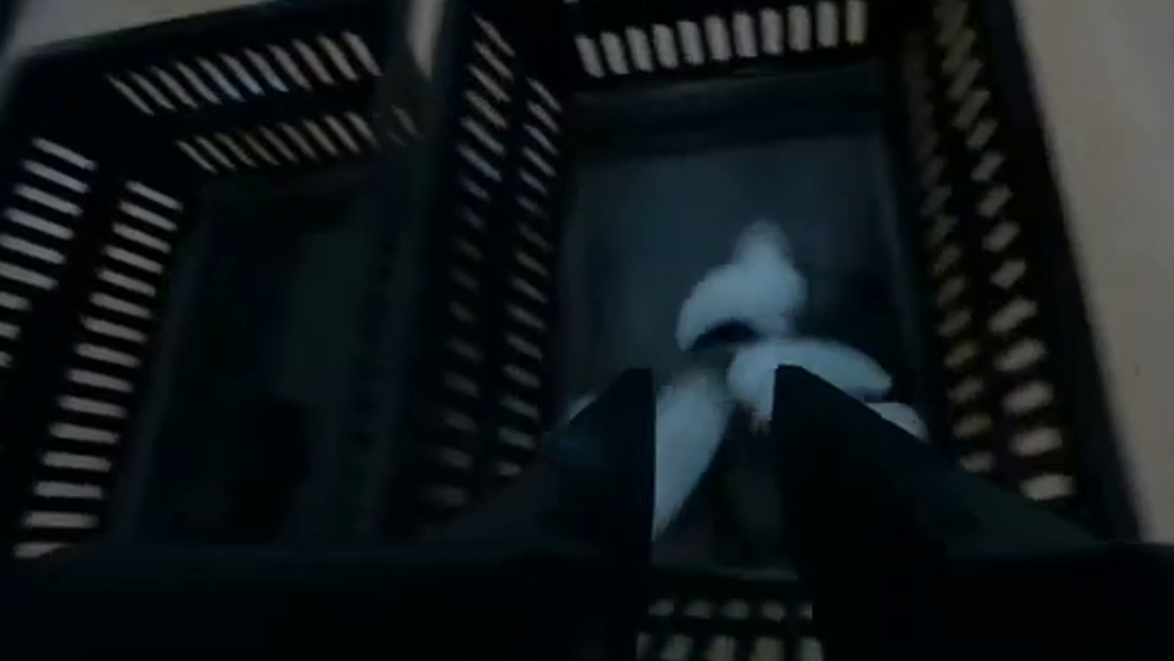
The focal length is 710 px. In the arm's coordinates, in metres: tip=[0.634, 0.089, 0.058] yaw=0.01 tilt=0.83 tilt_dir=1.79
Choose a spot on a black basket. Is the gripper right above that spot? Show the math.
Black basket: at (178, 178)
Going straight down, the gripper lands at: (741, 457)
Offset right in the image ≈ -0.155 m
Offset up in the image ≈ 0.082 m
Image right, in the arm's axes = (cos(yaw), sin(yaw)) = (cos(0.01), sin(0.01)) = (1.000, 0.010)
Image up, in the arm's axes = (-sin(yaw), cos(yaw)) = (-0.010, 1.000)
Move = offset right * image right + offset up * image up = -0.155 * (1.000, 0.010) + 0.082 * (-0.010, 1.000) = (-0.156, 0.080) m
New position = tip + move = (0.634, 0.089) + (-0.156, 0.080) = (0.478, 0.169) m
Length of the move = sqrt((-0.156)^2 + 0.080^2) = 0.175 m
Lined up (within 0.02 m)? 0.175 >= 0.02, so no
